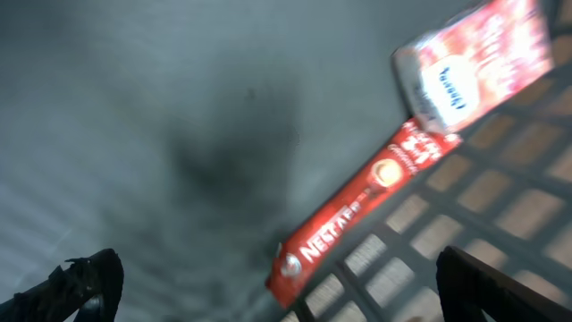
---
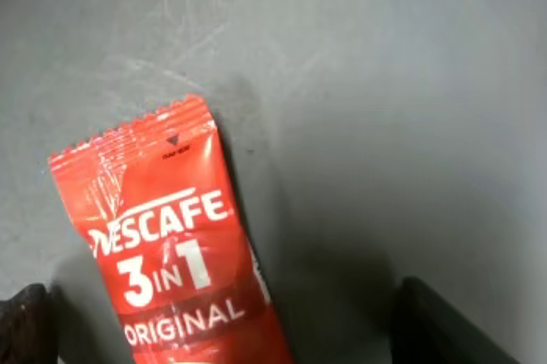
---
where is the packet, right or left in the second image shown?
left
